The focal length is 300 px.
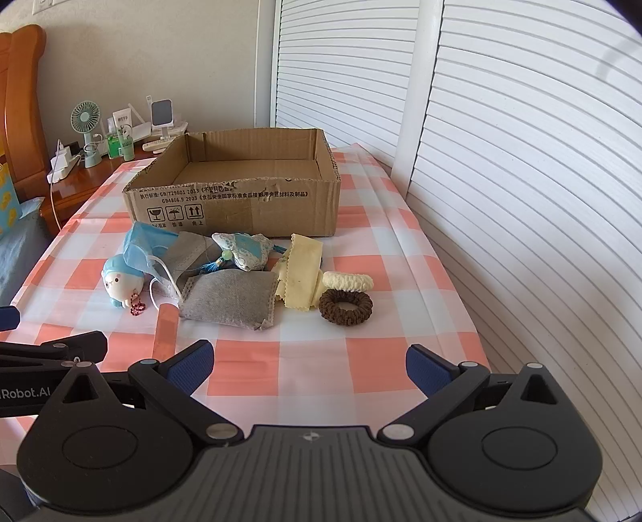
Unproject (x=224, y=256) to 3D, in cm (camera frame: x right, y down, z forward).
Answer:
(-7.9, -1.8, 26.5)

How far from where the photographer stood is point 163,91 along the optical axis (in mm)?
830

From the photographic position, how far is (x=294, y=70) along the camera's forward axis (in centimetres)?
80.5

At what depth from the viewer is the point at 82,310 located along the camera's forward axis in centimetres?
25.7

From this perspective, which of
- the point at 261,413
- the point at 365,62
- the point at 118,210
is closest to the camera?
the point at 261,413

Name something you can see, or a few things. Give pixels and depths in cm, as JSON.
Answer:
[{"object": "patterned sachet", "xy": [242, 250], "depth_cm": 27.2}, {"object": "grey pouch", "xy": [233, 298], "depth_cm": 26.2}, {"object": "empty cardboard box", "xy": [237, 205], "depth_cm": 31.9}, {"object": "brown scrunchie", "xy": [346, 306], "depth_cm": 27.7}, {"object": "blue face mask", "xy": [146, 244], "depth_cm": 24.8}, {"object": "blue plush toy", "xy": [121, 284], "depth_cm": 24.9}]

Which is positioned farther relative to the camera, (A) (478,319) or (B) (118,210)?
(A) (478,319)

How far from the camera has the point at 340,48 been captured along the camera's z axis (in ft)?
1.91

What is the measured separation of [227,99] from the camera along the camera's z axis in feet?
3.18

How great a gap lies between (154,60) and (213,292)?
1.01m

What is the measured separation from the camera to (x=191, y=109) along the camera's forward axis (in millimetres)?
930

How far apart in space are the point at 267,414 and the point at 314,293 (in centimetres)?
12.7

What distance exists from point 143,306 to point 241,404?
0.15 meters

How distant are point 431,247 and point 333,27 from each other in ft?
2.08

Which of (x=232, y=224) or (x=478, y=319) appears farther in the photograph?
(x=478, y=319)

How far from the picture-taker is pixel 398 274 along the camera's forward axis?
0.32 meters

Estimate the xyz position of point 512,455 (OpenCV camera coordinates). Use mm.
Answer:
(40, 36, 41)

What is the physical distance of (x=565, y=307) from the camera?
11.11 inches
